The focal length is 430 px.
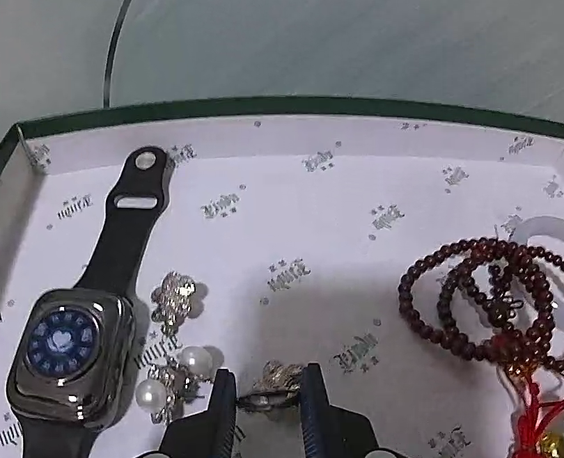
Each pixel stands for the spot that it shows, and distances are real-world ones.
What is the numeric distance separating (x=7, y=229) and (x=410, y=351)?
7.22 inches

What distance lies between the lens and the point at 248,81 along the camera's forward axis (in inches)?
9.88

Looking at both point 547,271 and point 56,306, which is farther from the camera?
point 547,271

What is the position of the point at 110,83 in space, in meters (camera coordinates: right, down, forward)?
(-0.106, -0.093, 0.241)

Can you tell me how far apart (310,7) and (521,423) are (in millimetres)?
227

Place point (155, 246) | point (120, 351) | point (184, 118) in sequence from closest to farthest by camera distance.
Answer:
point (120, 351) < point (155, 246) < point (184, 118)

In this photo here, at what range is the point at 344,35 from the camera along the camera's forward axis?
23.2cm

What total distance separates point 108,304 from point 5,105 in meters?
0.199

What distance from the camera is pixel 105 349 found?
0.125 meters

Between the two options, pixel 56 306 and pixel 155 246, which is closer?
pixel 56 306

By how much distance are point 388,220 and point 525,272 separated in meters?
0.068

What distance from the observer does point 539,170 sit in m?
0.239

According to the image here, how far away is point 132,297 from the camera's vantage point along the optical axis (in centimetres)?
15.7

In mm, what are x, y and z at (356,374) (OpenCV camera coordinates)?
(26, 51, 142)

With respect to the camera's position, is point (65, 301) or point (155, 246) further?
point (155, 246)

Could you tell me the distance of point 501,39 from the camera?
0.231 meters

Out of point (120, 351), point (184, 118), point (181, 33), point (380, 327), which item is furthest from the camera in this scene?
point (181, 33)

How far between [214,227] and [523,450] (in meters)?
0.154

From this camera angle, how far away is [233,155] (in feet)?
0.712

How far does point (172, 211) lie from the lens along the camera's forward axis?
191mm

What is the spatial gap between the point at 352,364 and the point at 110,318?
8.6 centimetres

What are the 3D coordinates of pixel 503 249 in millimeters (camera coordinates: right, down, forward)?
(92, 7, 161)

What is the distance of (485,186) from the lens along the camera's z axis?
22.0 cm
